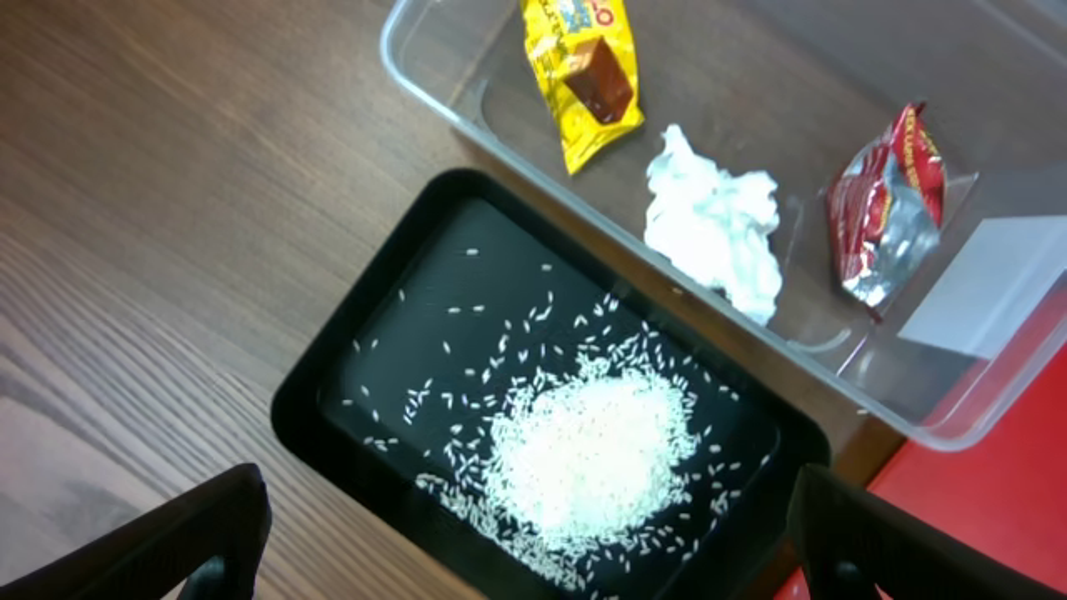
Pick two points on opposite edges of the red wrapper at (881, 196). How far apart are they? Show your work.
Actual size ≈ 6.1 cm
Edges: (846, 168), (937, 241)
Size in pixels = sqrt((937 - 846)^2 + (241 - 168)^2) = 117 px
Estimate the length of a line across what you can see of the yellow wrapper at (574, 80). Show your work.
Actual size ≈ 5.2 cm
Edges: (540, 88), (635, 67)
Size in pixels = sqrt((635 - 540)^2 + (88 - 67)^2) = 97 px
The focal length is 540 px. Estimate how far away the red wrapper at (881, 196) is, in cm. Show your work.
Distance from the camera = focal length * actual size / size in pixels = 540 * 6.1 / 117 = 28.2 cm
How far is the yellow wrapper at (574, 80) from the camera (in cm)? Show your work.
Distance from the camera = focal length * actual size / size in pixels = 540 * 5.2 / 97 = 28.9 cm
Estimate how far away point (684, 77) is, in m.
0.33
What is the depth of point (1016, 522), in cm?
33.1
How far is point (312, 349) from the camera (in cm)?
31.8
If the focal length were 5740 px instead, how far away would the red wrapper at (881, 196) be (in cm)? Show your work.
Distance from the camera = focal length * actual size / size in pixels = 5740 * 6.1 / 117 = 299.3 cm
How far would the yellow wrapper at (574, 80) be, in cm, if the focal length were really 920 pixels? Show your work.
Distance from the camera = focal length * actual size / size in pixels = 920 * 5.2 / 97 = 49.3 cm
